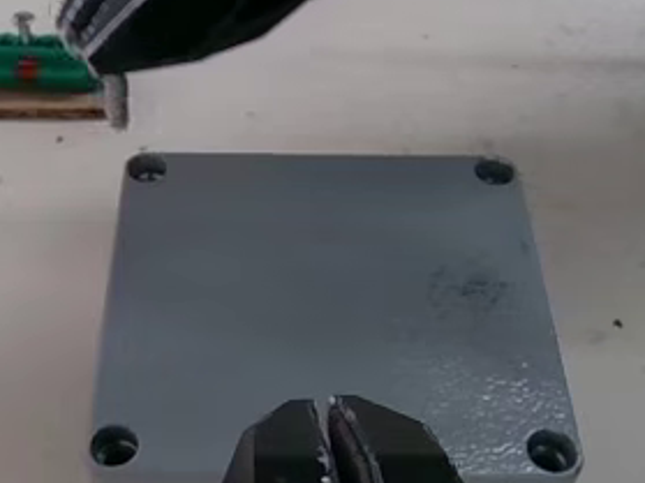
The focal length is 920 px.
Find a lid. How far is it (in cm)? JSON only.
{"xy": [324, 296], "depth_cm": 15.1}
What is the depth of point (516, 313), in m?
0.151
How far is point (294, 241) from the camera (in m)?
0.155
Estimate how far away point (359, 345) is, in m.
0.145
